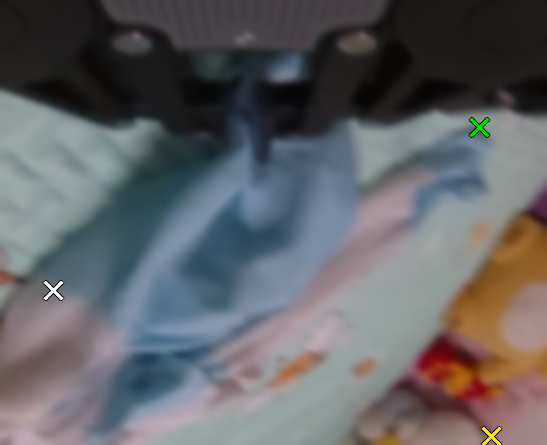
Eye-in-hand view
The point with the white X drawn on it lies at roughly 0.161 m from the camera.
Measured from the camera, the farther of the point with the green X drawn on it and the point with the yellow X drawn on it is the point with the yellow X drawn on it.
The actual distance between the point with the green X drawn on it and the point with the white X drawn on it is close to 0.424 m.
